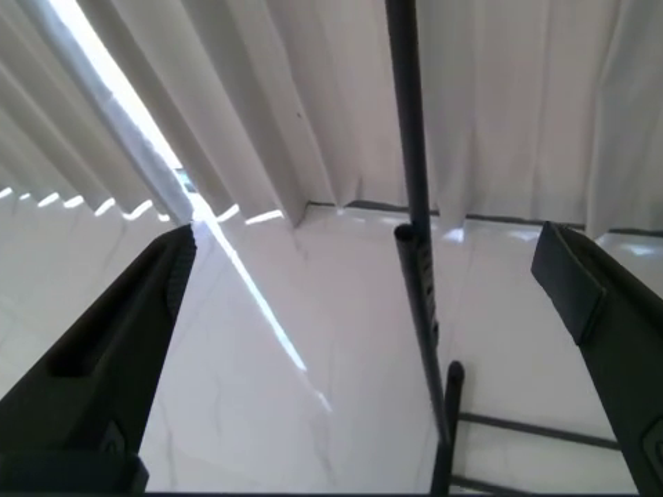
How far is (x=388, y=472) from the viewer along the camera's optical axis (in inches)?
39.68

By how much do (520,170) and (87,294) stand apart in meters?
1.49

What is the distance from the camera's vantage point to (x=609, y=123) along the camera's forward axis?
3.335 ft

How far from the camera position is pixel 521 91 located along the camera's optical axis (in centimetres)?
106.5

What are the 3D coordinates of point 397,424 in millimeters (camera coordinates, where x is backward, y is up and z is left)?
(-1074, -427, -160)

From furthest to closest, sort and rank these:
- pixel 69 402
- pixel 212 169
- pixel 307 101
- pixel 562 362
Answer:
pixel 212 169 > pixel 307 101 > pixel 562 362 > pixel 69 402

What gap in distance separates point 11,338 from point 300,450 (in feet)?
3.79

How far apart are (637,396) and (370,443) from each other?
998 millimetres

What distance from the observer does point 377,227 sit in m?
1.49

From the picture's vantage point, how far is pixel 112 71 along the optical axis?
1.28 metres

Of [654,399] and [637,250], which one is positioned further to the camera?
[637,250]

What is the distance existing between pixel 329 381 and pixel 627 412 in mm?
1074

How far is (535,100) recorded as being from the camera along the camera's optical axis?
106.9 centimetres

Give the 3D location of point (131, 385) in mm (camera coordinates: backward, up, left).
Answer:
(-160, -50, 72)

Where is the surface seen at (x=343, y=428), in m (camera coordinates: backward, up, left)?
(-1.096, -0.446, -0.030)

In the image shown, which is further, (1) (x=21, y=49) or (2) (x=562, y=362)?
(1) (x=21, y=49)

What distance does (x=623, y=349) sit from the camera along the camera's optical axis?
0.530 feet

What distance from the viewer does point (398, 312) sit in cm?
126.9

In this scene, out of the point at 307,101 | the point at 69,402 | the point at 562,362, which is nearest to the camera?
the point at 69,402

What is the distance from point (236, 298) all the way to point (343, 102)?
68.6cm

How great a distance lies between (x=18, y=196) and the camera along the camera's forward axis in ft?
6.92

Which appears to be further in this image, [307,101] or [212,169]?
[212,169]

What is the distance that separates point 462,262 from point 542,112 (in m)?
0.46
